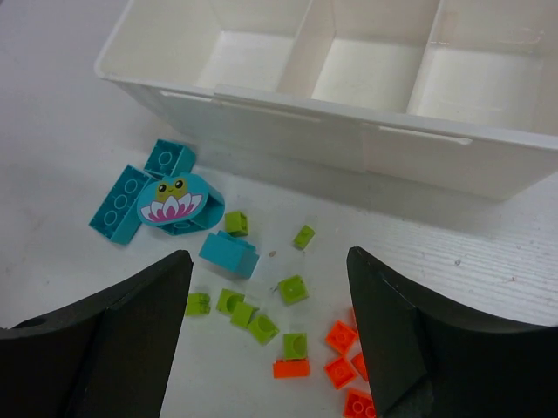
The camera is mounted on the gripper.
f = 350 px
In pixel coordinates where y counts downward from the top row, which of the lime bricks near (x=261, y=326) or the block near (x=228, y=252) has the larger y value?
The lime bricks.

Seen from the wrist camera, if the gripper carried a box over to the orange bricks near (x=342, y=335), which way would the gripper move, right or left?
Right.

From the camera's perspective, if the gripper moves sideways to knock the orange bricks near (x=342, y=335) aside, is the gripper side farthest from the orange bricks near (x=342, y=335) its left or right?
Left.

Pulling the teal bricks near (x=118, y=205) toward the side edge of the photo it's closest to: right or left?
Left.

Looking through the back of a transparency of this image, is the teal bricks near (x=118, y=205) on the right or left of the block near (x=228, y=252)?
Right.

